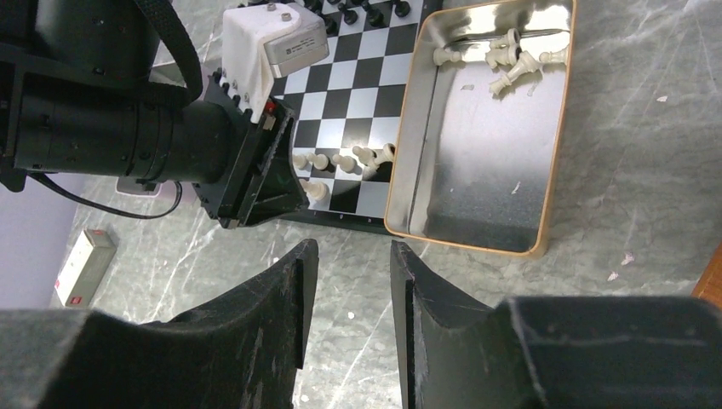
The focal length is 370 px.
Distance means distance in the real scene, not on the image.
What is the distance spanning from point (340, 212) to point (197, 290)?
9.40 inches

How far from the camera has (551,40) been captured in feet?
0.98

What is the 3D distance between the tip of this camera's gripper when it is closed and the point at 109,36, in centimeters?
14.7

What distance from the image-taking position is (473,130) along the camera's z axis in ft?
1.06

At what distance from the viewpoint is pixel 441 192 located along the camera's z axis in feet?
1.07

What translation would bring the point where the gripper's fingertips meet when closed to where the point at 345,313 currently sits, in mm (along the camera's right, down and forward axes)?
(-16, 87, 203)

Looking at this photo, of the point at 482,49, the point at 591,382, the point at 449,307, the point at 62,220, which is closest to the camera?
the point at 591,382

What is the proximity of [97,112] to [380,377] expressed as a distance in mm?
284

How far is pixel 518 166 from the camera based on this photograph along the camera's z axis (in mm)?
297

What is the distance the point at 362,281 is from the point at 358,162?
11.4 cm

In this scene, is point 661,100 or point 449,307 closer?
point 449,307

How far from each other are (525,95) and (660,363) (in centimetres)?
31.2

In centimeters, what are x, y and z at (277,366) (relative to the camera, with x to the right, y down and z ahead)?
(-2.1, 3.9, 8.7)

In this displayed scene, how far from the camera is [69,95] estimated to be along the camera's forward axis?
0.18 m

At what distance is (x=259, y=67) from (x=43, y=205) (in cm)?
67.6

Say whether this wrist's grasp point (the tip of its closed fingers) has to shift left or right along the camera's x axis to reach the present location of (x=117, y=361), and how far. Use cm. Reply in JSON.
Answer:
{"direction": "left", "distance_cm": 2.0}

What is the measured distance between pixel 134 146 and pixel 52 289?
2.210 ft

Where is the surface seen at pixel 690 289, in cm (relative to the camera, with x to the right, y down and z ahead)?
(20.5, 5.5, 23.2)

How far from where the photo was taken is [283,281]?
0.10 meters

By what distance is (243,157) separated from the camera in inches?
9.56

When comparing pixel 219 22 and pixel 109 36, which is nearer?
pixel 109 36

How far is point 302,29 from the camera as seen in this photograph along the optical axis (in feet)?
0.71

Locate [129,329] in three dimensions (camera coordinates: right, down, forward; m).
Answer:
(-0.026, 0.014, 0.040)

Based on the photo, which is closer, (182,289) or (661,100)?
(661,100)

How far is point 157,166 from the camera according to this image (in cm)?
21.9

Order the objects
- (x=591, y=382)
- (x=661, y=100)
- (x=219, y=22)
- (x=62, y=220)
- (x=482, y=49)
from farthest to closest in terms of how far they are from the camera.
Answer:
1. (x=62, y=220)
2. (x=219, y=22)
3. (x=482, y=49)
4. (x=661, y=100)
5. (x=591, y=382)

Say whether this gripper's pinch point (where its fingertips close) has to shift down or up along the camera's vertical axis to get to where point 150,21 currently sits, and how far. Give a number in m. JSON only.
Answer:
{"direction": "up", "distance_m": 0.105}
